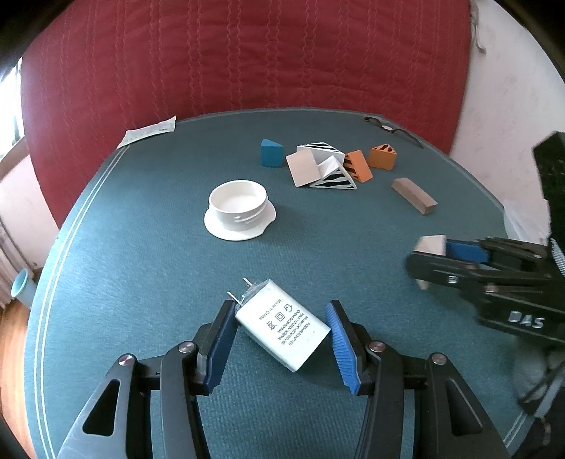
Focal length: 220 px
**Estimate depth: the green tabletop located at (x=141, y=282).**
14.1 cm

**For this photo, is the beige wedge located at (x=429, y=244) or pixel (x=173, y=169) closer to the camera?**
The beige wedge located at (x=429, y=244)

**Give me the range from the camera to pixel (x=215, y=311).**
13.2 cm

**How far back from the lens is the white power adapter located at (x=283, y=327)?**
10.0 cm

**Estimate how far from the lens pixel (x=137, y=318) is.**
12.2 cm

